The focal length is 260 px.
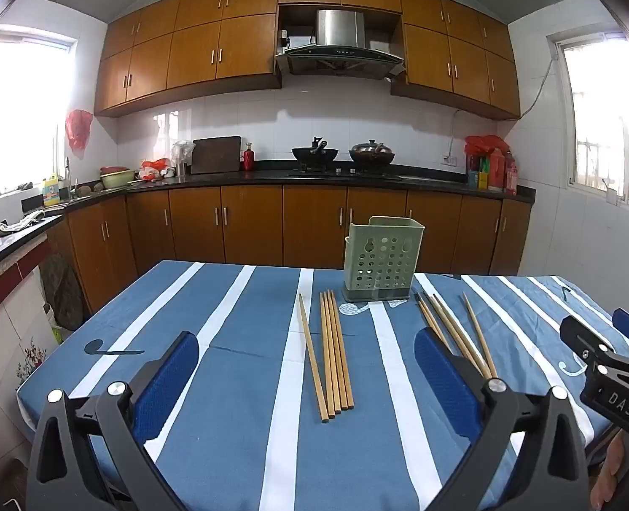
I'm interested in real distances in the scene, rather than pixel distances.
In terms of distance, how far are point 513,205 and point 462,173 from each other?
2.038 ft

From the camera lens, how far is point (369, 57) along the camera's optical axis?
4.315ft

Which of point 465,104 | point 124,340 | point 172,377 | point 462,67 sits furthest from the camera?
point 465,104

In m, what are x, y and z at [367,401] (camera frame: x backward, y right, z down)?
(-0.257, 0.061, 0.164)

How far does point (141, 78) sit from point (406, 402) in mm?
2382

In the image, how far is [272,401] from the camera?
0.832ft

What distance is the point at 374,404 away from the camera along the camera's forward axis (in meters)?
0.25

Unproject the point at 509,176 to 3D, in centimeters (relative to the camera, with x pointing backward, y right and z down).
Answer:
(-155.7, 154.9, -62.4)

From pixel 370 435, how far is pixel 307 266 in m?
1.47

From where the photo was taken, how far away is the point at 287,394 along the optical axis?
26.6cm

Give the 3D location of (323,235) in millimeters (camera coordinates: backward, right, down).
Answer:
(-1600, 56, -123)

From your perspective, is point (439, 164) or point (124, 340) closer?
point (124, 340)

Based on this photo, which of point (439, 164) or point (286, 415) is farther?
point (439, 164)

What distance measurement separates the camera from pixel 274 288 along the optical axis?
50.6cm

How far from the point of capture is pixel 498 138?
1.74 meters

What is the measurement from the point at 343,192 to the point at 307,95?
967mm

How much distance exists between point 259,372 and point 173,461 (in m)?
0.16

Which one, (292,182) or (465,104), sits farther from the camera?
(465,104)

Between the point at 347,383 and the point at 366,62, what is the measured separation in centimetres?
187.7

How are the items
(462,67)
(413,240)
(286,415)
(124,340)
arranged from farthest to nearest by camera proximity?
(462,67) → (413,240) → (124,340) → (286,415)

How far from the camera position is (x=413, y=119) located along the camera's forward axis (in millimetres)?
1856

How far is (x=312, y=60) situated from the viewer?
1428 mm

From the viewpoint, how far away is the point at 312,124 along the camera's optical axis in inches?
73.82
